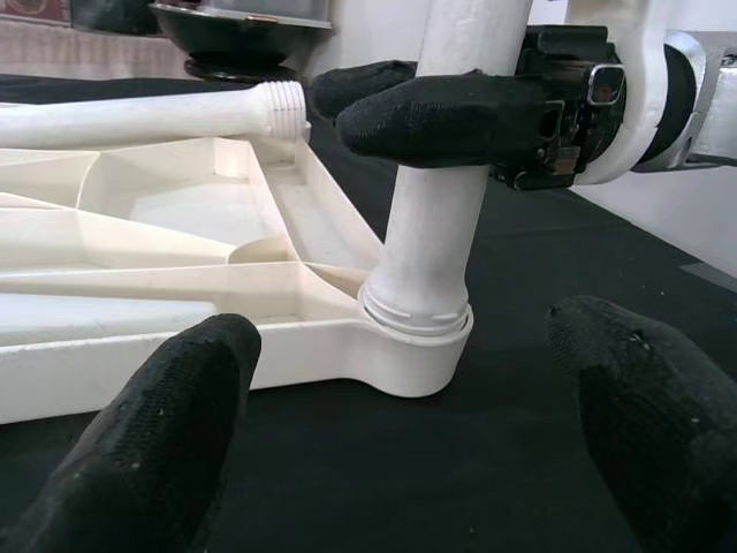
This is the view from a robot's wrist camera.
Q1. Which is closer to the camera if you compare the spot at pixel (583, 384) and the spot at pixel (489, 498)?
A1. The spot at pixel (583, 384)

Q2. I'd like the distance from the camera to the spot at pixel (85, 68). I need it in millimeters.
A2. Approx. 1044 millimetres

Q3. Please report how much more distance separates the camera from the spot at pixel (182, 247) than from the spot at pixel (438, 33). I need it in millimeters.
A3. Approx. 68 millimetres

Q4. What's the camera depth reading for the spot at pixel (28, 351) (millimeters)?
A4. Approx. 158 millimetres

Q5. depth from camera for the spot at pixel (658, 43)
I need it in millimeters.
A5. Approx. 158 millimetres

